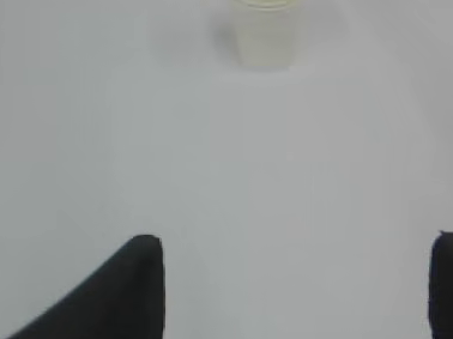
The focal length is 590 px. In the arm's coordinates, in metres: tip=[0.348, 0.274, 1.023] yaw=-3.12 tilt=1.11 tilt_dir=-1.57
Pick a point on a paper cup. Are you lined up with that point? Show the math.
Paper cup: at (265, 13)
Spot straight below the gripper: below the image
Offset right in the image ≈ -0.016 m
Offset up in the image ≈ 0.332 m
Image right, in the arm's axes = (cos(yaw), sin(yaw)) = (cos(-3.12), sin(-3.12)) = (-1.000, -0.022)
Image up, in the arm's axes = (-sin(yaw), cos(yaw)) = (0.022, -1.000)
Move = offset right · image right + offset up · image up = -0.016 · (-1.000, -0.022) + 0.332 · (0.022, -1.000) = (0.023, -0.332) m
Goal = tip + move = (0.348, 0.274) + (0.023, -0.332) = (0.371, -0.058) m
Distance to move = √(0.023² + (-0.332)²) = 0.333 m
Lined up (within 0.02 m)? 0.333 ≥ 0.02, so no
